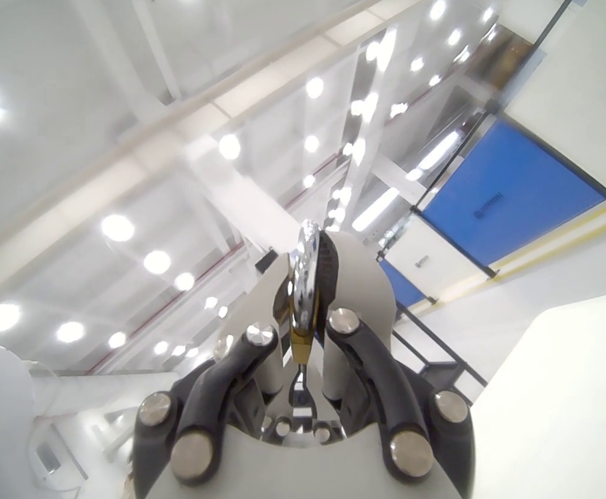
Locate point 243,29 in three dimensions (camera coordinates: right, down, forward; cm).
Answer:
(-67.5, -250.2, 328.9)

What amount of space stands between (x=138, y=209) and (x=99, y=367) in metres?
3.56

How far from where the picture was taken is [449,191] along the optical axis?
281.6 centimetres

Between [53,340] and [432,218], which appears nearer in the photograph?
[432,218]

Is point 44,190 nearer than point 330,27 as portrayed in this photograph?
Yes

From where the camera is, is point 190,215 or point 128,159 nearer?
point 128,159

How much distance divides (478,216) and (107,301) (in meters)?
5.31

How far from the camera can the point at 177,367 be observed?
22.941ft

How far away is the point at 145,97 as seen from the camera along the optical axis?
10.316 feet

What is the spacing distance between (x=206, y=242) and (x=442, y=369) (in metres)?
4.64

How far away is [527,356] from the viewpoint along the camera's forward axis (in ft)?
1.66

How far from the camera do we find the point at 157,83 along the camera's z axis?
10.328 ft

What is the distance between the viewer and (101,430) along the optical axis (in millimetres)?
5227

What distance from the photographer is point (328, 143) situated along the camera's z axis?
5.39m

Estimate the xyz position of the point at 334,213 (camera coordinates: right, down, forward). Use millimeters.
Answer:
(720, -812, 6628)

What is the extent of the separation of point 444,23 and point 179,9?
4256mm

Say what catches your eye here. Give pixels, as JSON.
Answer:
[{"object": "brass padlock", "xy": [302, 313]}]

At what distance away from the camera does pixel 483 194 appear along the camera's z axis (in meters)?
2.55
